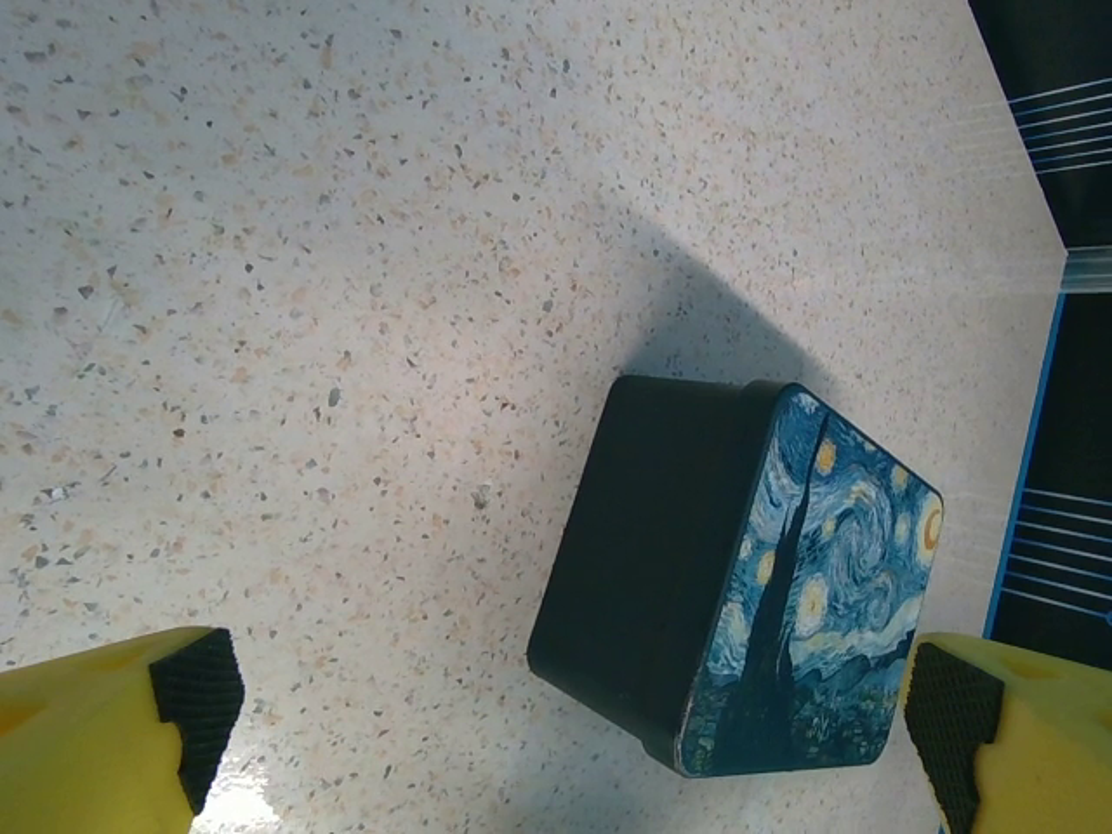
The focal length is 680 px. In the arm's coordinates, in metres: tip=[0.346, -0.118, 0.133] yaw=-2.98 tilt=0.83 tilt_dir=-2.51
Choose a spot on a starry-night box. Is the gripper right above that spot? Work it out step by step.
Starry-night box: at (732, 603)
Where the gripper would land: (251, 501)
Error right in the image ≈ 0.116 m
Error up in the image ≈ -0.039 m
Image right, in the arm's axes = (cos(yaw), sin(yaw)) = (cos(-2.98), sin(-2.98)) = (-0.987, -0.161)
Image up, in the arm's axes = (-sin(yaw), cos(yaw)) = (0.161, -0.987)
Move = error right × image right + error up × image up = 0.116 × (-0.987, -0.161) + (-0.039) × (0.161, -0.987) = (-0.121, 0.020) m
New position = tip + move = (0.346, -0.118) + (-0.121, 0.020) = (0.225, -0.098) m
Length of the move = √((-0.121)² + 0.020²) = 0.123 m
Lined up (within 0.02 m)? 0.123 ≥ 0.02, so no
